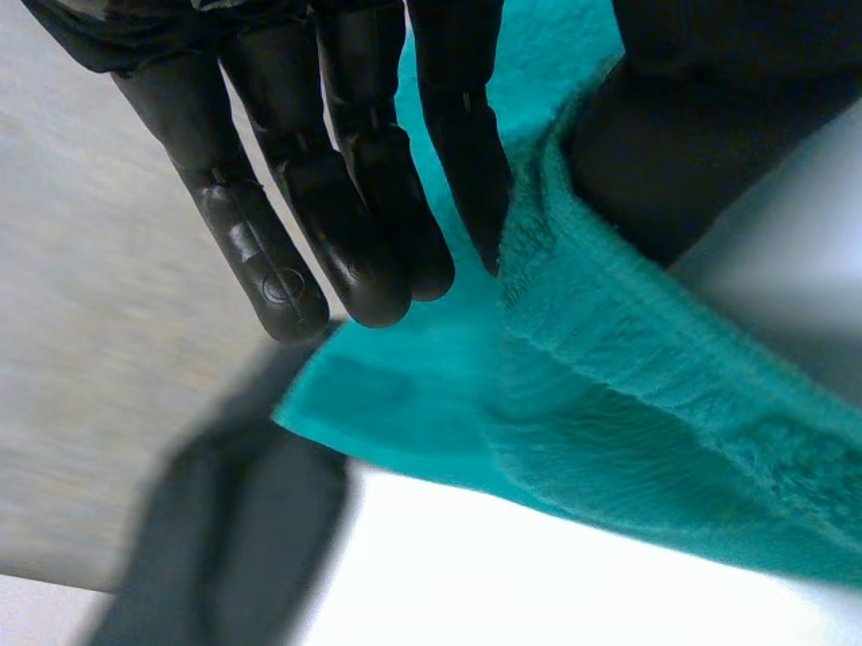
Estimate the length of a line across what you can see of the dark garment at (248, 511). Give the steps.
Real size ≈ 13.3 cm
Endpoints: (164, 476), (329, 546)
Apparent size = √((329 − 164)² + (546 − 476)²) = 179 px
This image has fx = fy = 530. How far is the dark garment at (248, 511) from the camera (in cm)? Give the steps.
Distance = focal length × real size ÷ apparent size = 530 × 13.3 ÷ 179 = 39.4 cm
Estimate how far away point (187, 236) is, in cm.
59.4
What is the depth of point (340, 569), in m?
0.371
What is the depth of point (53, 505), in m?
0.566
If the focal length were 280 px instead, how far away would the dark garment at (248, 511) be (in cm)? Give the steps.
Distance = focal length × real size ÷ apparent size = 280 × 13.3 ÷ 179 = 20.8 cm
